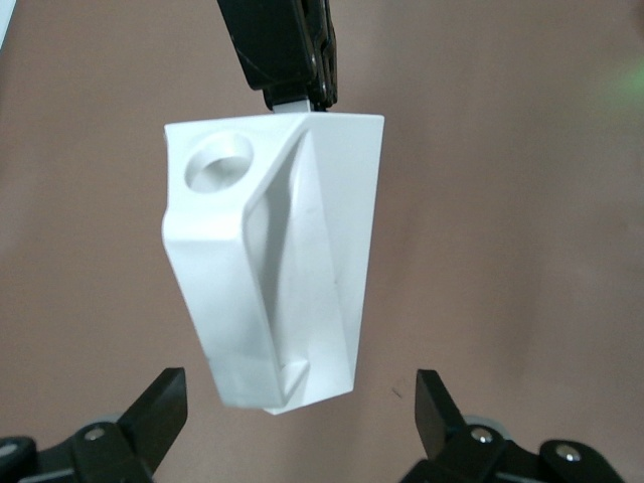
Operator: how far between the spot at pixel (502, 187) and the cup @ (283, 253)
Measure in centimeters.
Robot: Close to 54.5 centimeters.
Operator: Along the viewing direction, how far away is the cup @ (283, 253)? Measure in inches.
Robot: The cup @ (283, 253) sits about 4.0 inches away.
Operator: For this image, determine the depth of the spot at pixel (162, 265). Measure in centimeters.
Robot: 54.8 centimeters.
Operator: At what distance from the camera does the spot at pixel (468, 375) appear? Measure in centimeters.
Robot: It's 55.0 centimeters away.
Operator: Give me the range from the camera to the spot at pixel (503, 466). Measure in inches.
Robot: Somewhere near 3.8 inches.
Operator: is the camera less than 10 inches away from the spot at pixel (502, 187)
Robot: No.
